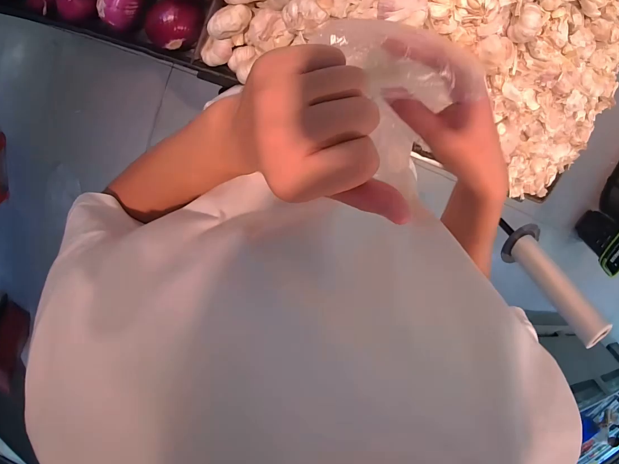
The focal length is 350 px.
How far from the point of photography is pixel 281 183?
0.567 feet

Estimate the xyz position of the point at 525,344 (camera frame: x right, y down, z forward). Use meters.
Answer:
(0.170, 0.099, 0.232)

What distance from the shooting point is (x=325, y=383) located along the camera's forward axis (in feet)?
0.566

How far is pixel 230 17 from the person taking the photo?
1.164 feet

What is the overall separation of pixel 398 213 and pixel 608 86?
0.658 metres

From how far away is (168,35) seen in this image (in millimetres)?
369

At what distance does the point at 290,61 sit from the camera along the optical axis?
16.3 cm

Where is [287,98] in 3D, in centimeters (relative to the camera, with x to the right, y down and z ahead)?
(-1.3, -6.6, 16.3)

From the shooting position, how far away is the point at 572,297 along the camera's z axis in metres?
0.524

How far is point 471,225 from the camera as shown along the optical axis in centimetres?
33.0

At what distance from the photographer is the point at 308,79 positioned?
0.540 ft

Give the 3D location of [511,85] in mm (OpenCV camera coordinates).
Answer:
(288, -213, 407)

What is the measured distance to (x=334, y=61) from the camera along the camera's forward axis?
0.171 meters

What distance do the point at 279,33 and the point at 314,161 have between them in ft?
0.972
